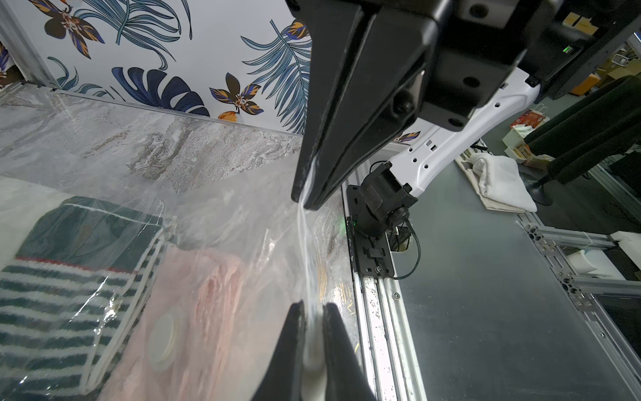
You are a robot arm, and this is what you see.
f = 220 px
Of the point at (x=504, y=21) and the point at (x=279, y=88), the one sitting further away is the point at (x=279, y=88).
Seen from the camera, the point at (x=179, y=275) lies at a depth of 34.0 centimeters.
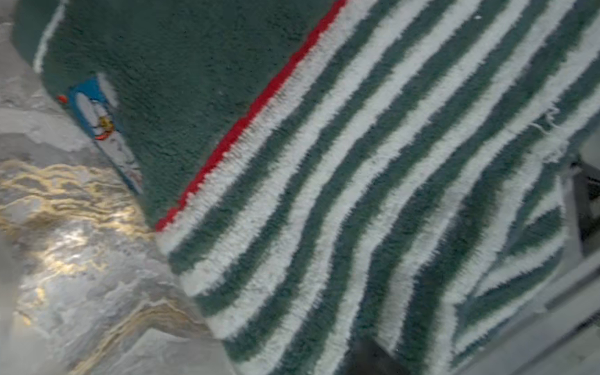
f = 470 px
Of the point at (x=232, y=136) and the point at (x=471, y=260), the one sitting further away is the point at (x=471, y=260).
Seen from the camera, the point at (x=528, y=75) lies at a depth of 20.3 centimeters.
